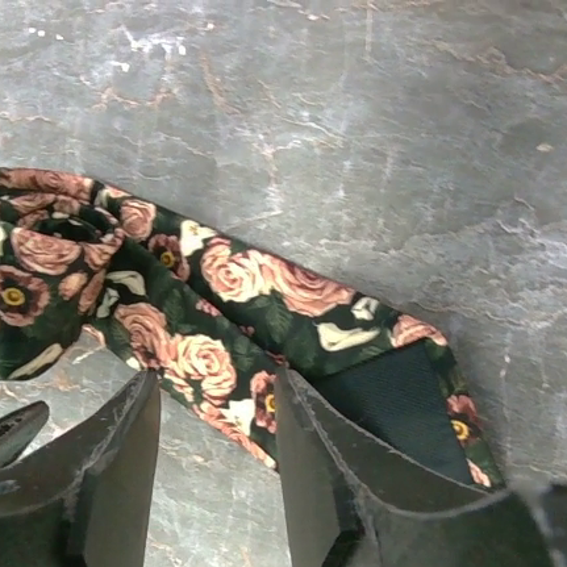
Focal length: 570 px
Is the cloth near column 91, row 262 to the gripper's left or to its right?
Left.
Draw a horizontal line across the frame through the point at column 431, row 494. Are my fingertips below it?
No.
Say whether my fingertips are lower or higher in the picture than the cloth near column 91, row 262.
The fingertips are lower in the picture.
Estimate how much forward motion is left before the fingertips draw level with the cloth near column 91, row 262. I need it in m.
Looks like 0.072 m.
